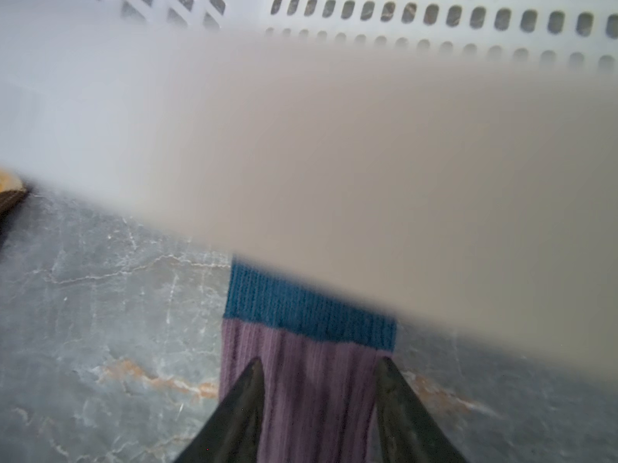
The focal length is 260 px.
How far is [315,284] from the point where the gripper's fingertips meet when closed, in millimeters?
32

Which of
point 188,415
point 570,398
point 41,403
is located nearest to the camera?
point 570,398

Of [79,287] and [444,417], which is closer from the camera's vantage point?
[444,417]

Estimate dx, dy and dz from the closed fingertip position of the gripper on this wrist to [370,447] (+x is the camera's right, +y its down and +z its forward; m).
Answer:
(0.019, 0.029, 0.004)

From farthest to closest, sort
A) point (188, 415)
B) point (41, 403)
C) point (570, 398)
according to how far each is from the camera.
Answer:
point (41, 403) → point (188, 415) → point (570, 398)

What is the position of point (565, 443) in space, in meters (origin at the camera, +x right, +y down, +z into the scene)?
(0.087, 0.067, 0.086)

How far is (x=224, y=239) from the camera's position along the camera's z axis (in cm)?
12.8

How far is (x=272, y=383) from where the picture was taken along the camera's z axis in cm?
8.5

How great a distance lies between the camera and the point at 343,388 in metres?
0.105

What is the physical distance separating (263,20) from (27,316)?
0.198 metres

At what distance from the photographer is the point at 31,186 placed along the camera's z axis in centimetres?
16.6

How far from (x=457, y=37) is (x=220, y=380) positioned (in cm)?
17.4

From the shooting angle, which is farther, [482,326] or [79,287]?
[79,287]

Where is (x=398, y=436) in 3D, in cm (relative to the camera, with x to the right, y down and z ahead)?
(2.2, 4.6, 6.3)

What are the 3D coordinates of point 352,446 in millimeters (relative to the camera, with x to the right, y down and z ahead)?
(17, 78, 102)

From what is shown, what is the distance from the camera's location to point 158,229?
0.456 ft

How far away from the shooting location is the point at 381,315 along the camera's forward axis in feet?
0.346

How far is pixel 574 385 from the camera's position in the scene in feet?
0.287

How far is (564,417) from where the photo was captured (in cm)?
8.7

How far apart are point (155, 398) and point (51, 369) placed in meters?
0.066

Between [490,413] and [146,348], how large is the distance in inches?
5.88

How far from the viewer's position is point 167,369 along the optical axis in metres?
0.126

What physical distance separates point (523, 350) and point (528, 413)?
0.065ft

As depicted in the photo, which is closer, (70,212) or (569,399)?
(569,399)

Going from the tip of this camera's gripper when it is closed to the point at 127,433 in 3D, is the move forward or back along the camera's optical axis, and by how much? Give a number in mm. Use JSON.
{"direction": "forward", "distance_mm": 31}

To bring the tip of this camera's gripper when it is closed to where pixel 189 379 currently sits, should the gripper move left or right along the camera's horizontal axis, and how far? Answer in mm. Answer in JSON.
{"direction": "left", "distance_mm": 59}

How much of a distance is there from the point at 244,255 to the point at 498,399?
11.3 cm
